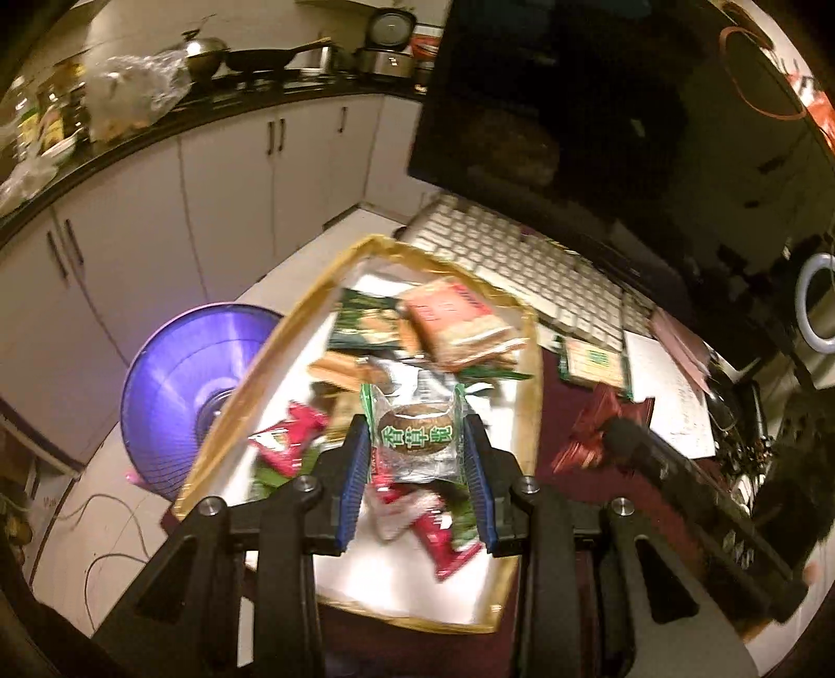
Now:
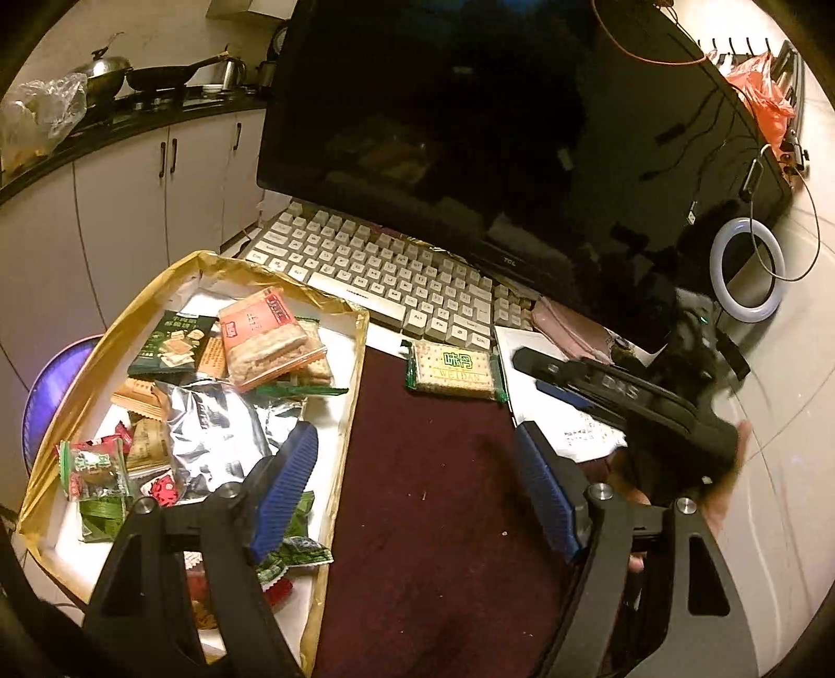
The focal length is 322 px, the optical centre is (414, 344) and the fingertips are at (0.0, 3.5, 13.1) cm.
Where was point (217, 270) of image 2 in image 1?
[393, 254]
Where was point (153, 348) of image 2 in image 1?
[349, 323]
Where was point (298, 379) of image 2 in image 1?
[493, 363]
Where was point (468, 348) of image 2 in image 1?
[606, 348]
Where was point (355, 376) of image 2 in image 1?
[536, 366]
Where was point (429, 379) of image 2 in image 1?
[579, 373]
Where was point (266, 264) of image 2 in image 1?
[435, 253]
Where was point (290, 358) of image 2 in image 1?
[494, 345]
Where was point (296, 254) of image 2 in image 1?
[460, 246]
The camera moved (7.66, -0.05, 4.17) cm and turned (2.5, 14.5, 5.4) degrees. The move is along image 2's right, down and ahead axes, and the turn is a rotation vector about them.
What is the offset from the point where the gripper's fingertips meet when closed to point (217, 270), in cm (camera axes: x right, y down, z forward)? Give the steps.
Same point in image 1: (393, 254)
Lens distortion: too large to triangulate
Depth ≈ 25.2 cm
Right of the camera ≈ -18.2 cm
Down from the camera ≈ -6.9 cm
From the fingertips = (right, down, depth) − fingertips = (-18.2, -6.9, 25.2) − (0.0, 3.5, 13.1) = (-18.2, -10.4, 12.1) cm
Between the fingers? no
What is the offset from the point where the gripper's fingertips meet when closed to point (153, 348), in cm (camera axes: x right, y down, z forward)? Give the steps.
Same point in image 1: (349, 323)
Lens distortion: too large to triangulate
Depth ≈ 16.6 cm
Right of the camera ≈ -17.8 cm
Down from the camera ≈ 0.2 cm
From the fingertips = (right, down, depth) − fingertips = (-17.8, 0.2, 16.6) − (0.0, 3.5, 13.1) = (-17.8, -3.3, 3.5) cm
Between the fingers? no
